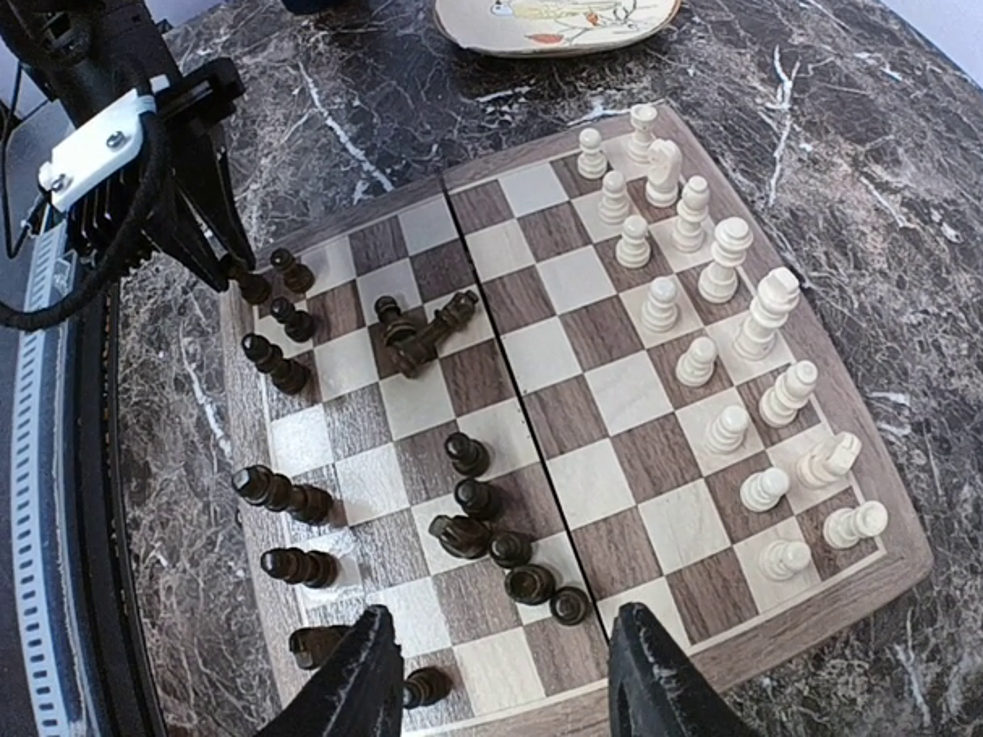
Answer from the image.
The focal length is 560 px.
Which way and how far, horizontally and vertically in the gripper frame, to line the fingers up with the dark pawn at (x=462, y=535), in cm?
1.5 to the left; 5.0 down
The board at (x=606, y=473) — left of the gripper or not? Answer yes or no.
no
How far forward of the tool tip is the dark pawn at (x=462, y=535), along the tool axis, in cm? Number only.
7.7
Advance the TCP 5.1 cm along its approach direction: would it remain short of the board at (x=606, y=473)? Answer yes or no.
yes
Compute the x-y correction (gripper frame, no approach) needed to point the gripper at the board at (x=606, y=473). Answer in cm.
4.1 to the right; 5.2 down
